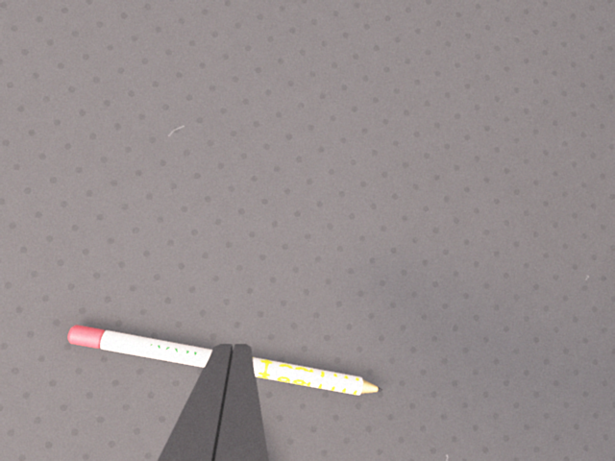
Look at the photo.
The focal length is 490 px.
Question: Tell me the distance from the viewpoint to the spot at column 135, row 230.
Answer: Approx. 19.7 cm.

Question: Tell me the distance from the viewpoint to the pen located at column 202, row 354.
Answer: Approx. 19.1 cm.

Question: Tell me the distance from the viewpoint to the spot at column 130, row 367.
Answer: Approx. 19.4 cm.

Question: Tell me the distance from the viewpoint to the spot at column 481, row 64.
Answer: Approx. 22.1 cm.

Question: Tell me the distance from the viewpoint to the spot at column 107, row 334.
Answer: Approx. 18.8 cm.

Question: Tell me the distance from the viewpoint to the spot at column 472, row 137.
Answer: Approx. 21.8 cm.

